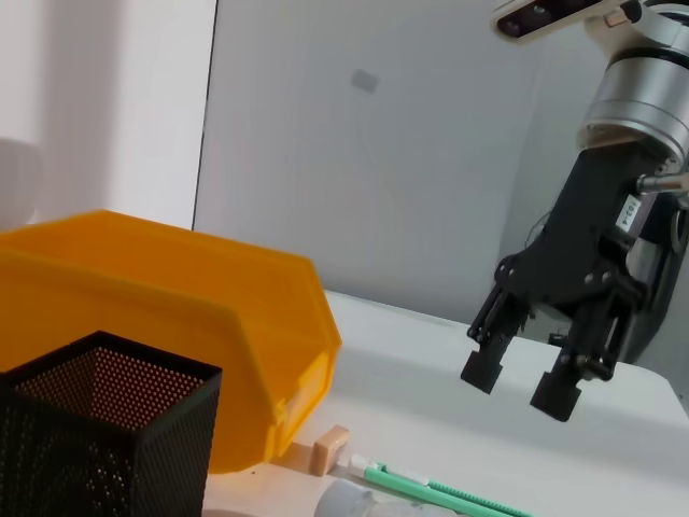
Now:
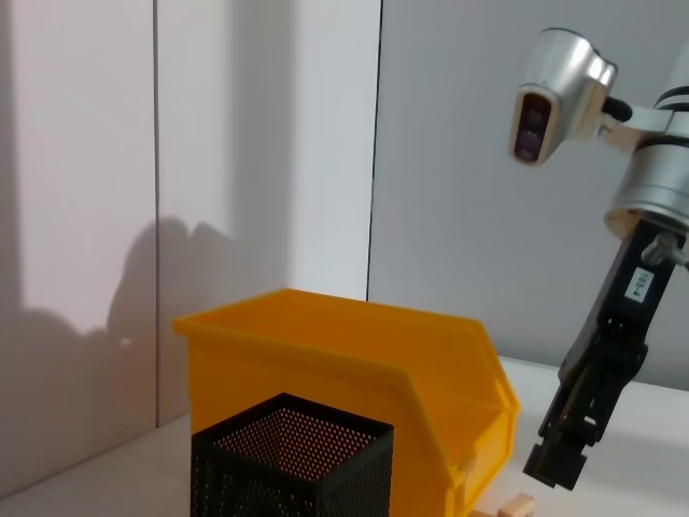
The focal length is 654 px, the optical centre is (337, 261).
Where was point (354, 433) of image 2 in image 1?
[179, 375]
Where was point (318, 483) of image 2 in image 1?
[138, 432]
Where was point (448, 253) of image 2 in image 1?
[280, 186]
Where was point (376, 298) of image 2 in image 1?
[202, 228]
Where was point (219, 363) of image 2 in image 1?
[22, 294]
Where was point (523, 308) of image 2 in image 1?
[348, 246]
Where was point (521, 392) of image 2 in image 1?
[341, 327]
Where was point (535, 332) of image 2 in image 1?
[357, 269]
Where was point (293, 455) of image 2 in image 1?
[108, 396]
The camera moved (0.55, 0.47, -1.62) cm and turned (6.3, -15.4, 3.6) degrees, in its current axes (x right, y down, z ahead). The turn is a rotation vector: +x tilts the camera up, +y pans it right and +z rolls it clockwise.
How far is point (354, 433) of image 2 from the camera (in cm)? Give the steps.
Same point in image 1: (179, 375)
Lens distortion: small
With the camera's turn undone = (179, 375) rotated by (-6.3, 15.4, -3.6) degrees = (366, 451)
Disparity in y = 451 − 433 = 18 px
Pixels from centre = 451 − 261 = 190 px
Depth = (focal length × move down − pixels from centre × move ahead) ÷ disparity = (654 × 0.47 − 190 × (-1.62)) ÷ 18 = (307.38 − (-307.8)) ÷ 18 = 615.18 ÷ 18 = 34.2 cm
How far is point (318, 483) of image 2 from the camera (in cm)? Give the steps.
Same point in image 1: (138, 432)
Lens distortion: small
With the camera's turn undone = (138, 432) rotated by (-6.3, 15.4, -3.6) degrees = (329, 509)
Disparity in y = 509 − 483 = 26 px
Pixels from centre = 509 − 261 = 248 px
Depth = (focal length × move down − pixels from centre × move ahead) ÷ disparity = (654 × 0.47 − 248 × (-1.62)) ÷ 26 = (307.38 − (-401.76)) ÷ 26 = 709.14 ÷ 26 = 27.3 cm
